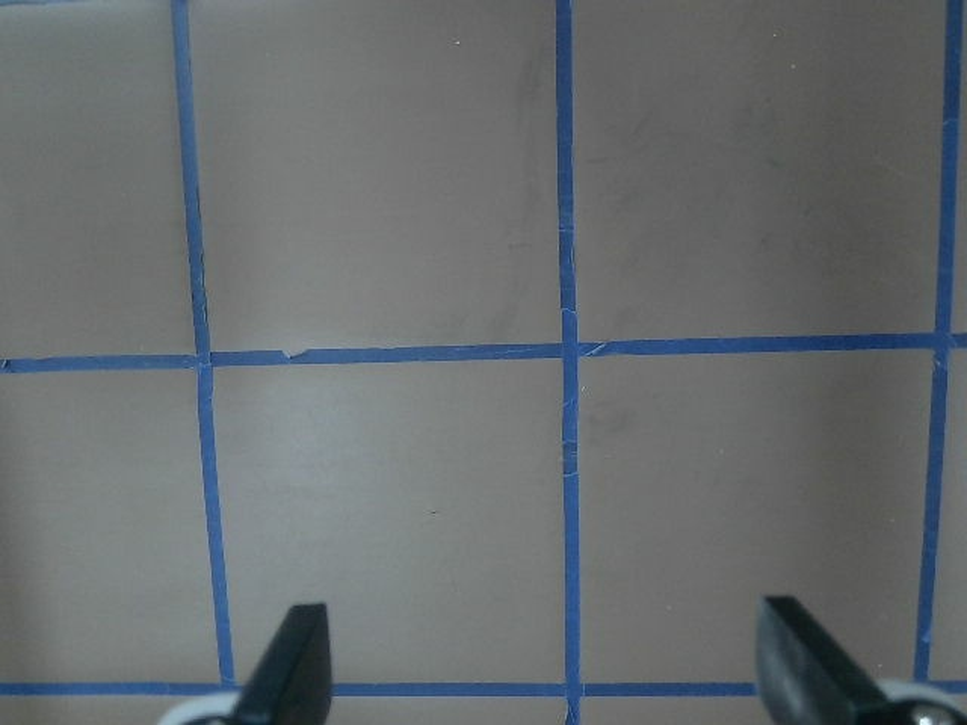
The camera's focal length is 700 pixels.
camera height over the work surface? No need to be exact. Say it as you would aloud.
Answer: Forty-six centimetres
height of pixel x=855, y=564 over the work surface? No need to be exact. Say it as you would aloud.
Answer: Zero centimetres
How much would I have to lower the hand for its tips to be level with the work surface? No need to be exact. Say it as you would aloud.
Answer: Thirty-one centimetres
